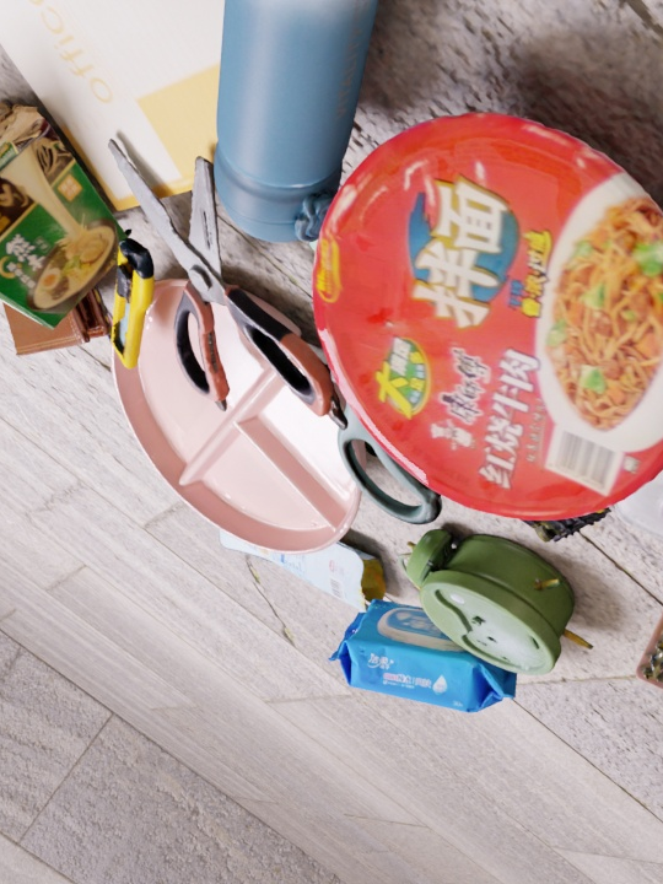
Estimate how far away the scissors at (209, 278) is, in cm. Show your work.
Opposite edges: (110, 139), (342, 419)
Actual span across the view ≈ 22.6 cm
Span in pixels = √((342 - 110)² + (419 - 139)²) = 364 px
Focal length ≈ 1130 px
Distance = focal length × actual span / span in pixels = 1130 × 22.6 / 364 = 70.2 cm
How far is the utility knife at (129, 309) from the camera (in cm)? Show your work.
Opposite edges: (138, 243), (126, 368)
Actual span across the view ≈ 8.4 cm
Span in pixels = √((138 - 126)² + (368 - 243)²) = 126 px
Distance = focal length × actual span / span in pixels = 1130 × 8.4 / 126 = 75.3 cm
